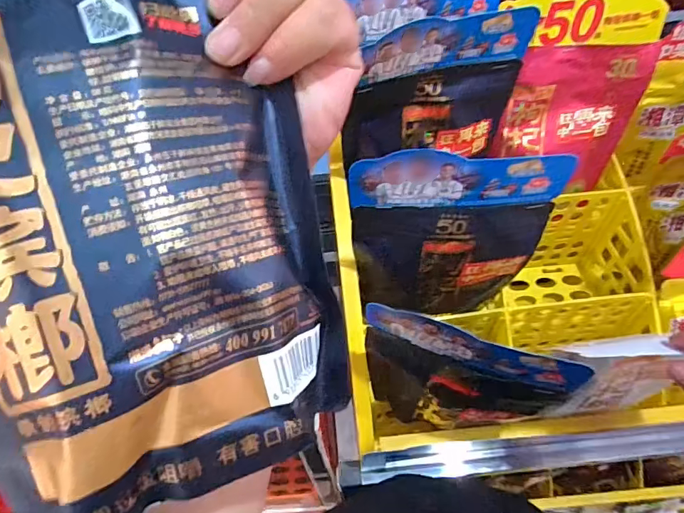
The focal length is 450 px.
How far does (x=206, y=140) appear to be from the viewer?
16.4cm

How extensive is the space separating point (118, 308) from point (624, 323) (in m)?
0.56

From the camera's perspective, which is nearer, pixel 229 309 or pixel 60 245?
pixel 60 245

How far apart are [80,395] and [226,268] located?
0.06 metres

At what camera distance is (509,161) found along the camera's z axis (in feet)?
1.06

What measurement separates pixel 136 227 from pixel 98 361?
0.04 m

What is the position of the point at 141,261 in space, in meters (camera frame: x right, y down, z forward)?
(-0.066, 0.002, 0.146)

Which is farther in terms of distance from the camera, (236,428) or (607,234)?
(607,234)

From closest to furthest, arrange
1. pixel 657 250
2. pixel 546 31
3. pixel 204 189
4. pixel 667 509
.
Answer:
pixel 204 189, pixel 546 31, pixel 657 250, pixel 667 509

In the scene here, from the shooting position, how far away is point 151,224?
0.15 m

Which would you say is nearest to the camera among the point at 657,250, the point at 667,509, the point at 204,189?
the point at 204,189

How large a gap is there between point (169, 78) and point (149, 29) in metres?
0.02

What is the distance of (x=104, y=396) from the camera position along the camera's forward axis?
140 mm

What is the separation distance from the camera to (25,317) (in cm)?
13.6

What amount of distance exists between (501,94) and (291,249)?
0.32 metres

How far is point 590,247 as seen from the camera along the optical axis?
57.7 centimetres

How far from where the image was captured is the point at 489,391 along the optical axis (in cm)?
40.3

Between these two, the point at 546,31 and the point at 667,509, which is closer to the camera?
the point at 546,31

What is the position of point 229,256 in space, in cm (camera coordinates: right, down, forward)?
(-4.0, 0.0, 16.0)

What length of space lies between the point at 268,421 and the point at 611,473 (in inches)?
36.41

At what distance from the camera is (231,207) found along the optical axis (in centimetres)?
16.3

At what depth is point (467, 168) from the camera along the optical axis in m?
0.33

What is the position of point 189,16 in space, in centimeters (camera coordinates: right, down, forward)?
(-6.2, -9.6, 17.7)
